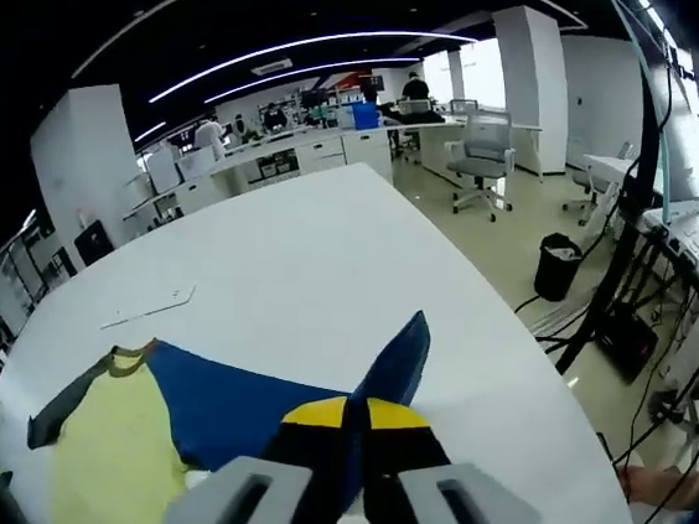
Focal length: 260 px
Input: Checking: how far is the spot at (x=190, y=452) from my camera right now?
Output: 0.6 feet
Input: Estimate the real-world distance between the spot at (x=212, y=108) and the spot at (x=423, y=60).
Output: 16.2 feet
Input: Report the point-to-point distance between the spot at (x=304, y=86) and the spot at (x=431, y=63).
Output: 9.6 feet
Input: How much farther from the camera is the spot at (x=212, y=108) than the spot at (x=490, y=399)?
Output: 14.5 feet
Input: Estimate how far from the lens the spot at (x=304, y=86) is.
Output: 15.9 feet
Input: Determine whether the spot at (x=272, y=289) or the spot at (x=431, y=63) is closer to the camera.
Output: the spot at (x=272, y=289)
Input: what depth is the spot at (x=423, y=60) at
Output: 15.1 feet
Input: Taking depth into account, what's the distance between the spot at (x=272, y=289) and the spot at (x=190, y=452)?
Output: 0.8 feet
